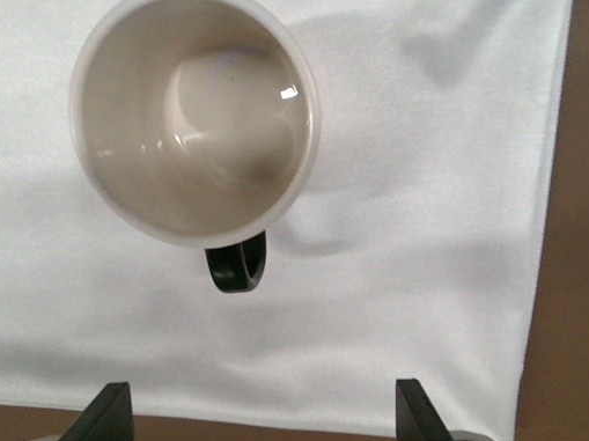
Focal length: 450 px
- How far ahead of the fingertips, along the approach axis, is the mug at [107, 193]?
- 3.4 centimetres.
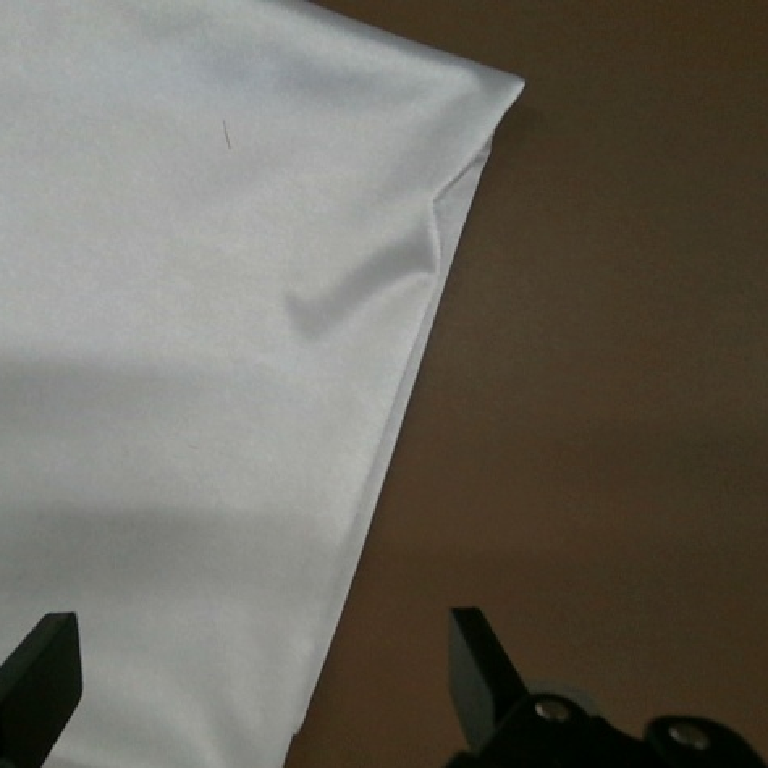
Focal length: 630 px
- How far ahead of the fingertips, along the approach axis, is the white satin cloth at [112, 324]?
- 10.6 centimetres.
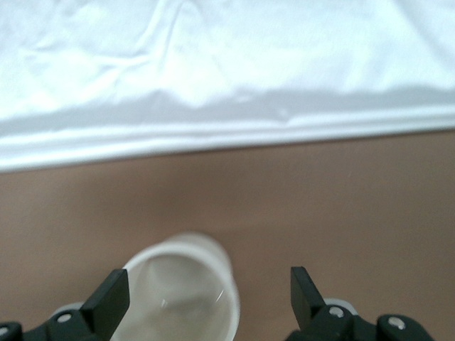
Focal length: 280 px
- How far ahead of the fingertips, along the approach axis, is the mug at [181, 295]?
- 10.4 centimetres.
